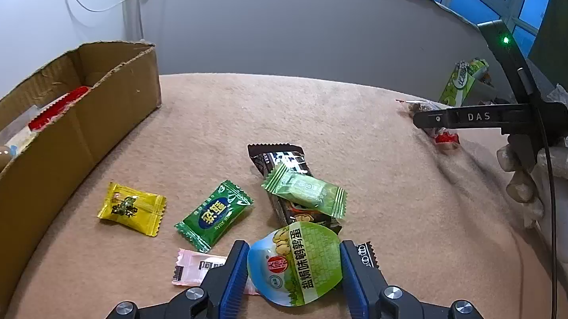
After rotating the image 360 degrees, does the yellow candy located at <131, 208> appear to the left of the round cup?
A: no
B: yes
B
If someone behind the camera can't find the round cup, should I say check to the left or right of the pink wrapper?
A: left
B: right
B
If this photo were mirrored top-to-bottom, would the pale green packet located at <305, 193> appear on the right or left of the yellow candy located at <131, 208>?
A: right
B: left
A
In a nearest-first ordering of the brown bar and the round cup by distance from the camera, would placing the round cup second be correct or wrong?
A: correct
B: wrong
B
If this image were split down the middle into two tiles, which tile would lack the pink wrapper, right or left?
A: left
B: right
B
